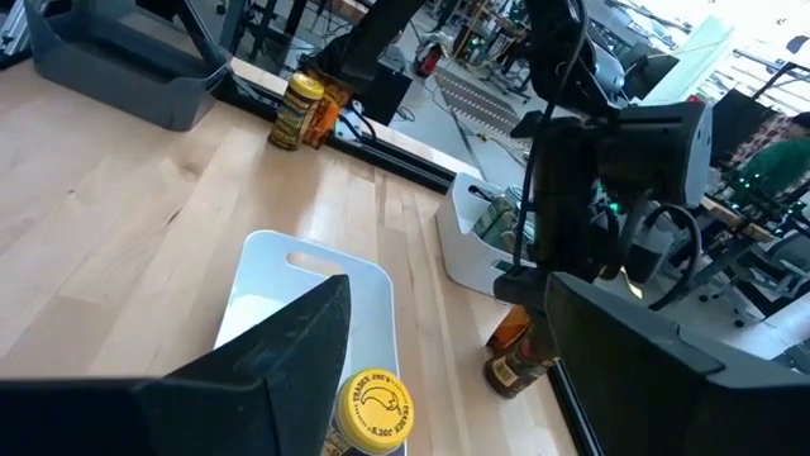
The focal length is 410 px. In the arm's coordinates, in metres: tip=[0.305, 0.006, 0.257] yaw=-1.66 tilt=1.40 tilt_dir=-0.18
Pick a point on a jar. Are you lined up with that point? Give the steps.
Jar: at (514, 365)
Spot straight below the gripper: below the image
Offset right in the image ≈ 0.236 m
Offset up in the image ≈ 0.219 m
Image right, in the arm's axes = (cos(yaw), sin(yaw)) = (cos(-1.66), sin(-1.66)) = (-0.089, -0.996)
Image up, in the arm's axes = (-sin(yaw), cos(yaw)) = (0.996, -0.089)
Move = offset right × image right + offset up × image up = 0.236 × (-0.089, -0.996) + 0.219 × (0.996, -0.089) = (0.197, -0.255) m
New position = tip + move = (0.305, 0.006) + (0.197, -0.255) = (0.502, -0.249) m
Length of the move = √(0.197² + (-0.255)²) = 0.322 m
Lined up (within 0.02 m)? 0.322 ≥ 0.02, so no
